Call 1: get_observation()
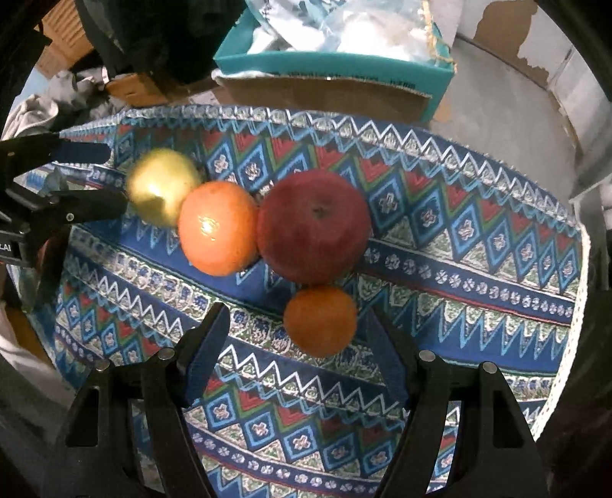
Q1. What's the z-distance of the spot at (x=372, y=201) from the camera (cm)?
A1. approximately 17 centimetres

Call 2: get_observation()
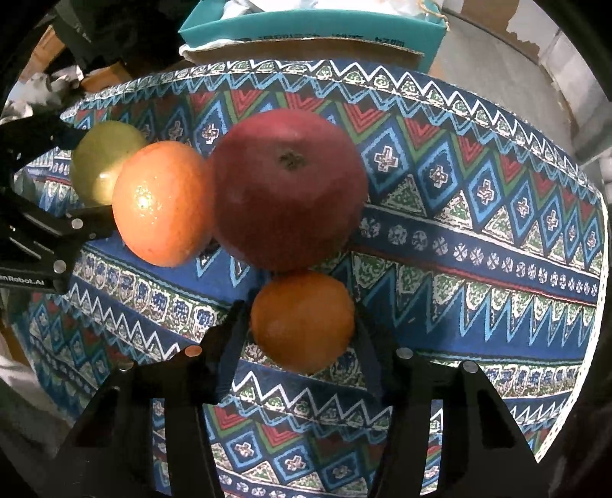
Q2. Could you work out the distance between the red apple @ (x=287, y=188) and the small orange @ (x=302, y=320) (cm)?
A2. approximately 5 centimetres

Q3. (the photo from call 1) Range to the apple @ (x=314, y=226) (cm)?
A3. approximately 12 centimetres

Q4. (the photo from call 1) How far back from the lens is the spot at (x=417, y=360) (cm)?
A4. approximately 7 centimetres

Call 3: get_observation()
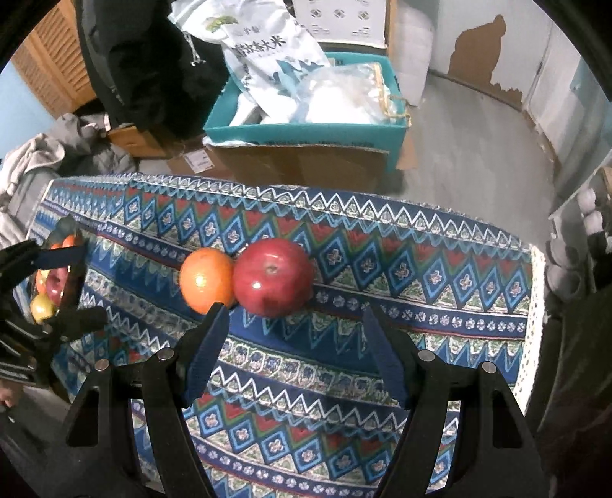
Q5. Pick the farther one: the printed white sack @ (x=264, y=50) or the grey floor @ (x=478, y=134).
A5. the grey floor

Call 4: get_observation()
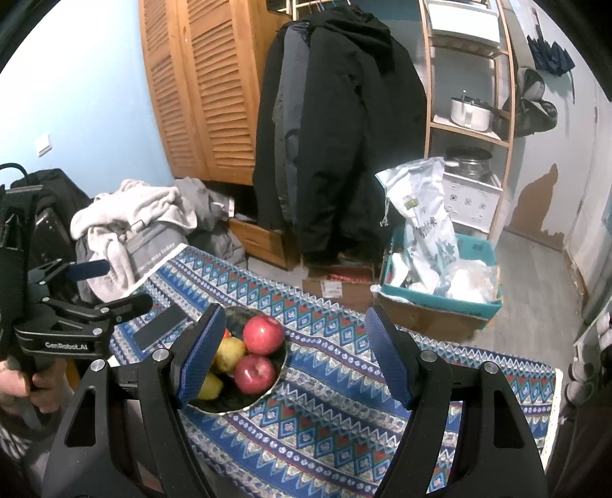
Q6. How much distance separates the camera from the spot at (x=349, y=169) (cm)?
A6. approximately 58 centimetres

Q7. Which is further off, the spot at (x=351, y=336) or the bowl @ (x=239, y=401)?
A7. the spot at (x=351, y=336)

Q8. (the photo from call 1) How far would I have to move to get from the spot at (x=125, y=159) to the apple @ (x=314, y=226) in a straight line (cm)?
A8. approximately 24 centimetres

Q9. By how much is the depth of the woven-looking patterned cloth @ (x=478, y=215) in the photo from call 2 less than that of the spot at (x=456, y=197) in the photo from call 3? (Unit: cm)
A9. 51 centimetres

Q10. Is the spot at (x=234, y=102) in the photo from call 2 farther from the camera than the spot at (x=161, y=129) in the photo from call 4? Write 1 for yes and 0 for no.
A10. 0

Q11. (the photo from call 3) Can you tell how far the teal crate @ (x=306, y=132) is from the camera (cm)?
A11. approximately 34 centimetres

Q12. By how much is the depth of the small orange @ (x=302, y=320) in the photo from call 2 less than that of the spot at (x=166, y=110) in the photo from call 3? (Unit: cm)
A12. 38 centimetres

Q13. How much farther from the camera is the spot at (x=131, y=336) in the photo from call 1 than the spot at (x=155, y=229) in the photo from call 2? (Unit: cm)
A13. 10 centimetres

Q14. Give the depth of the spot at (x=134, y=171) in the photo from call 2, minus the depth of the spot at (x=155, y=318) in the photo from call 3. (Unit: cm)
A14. -15 centimetres

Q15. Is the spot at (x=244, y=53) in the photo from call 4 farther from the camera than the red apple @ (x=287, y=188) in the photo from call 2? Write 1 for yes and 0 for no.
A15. 1

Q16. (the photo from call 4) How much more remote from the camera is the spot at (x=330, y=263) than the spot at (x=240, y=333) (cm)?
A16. approximately 49 centimetres

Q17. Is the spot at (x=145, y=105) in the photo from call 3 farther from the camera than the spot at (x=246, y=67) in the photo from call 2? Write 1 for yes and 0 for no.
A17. 1

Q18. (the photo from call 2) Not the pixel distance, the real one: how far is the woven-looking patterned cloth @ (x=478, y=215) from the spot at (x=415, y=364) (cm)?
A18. approximately 10 centimetres

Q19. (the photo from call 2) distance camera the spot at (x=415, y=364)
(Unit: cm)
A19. approximately 7 centimetres

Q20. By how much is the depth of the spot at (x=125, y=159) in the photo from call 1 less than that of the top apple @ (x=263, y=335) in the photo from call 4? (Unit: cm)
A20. 16 centimetres

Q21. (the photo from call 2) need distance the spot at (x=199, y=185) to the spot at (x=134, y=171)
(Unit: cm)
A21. approximately 3 centimetres

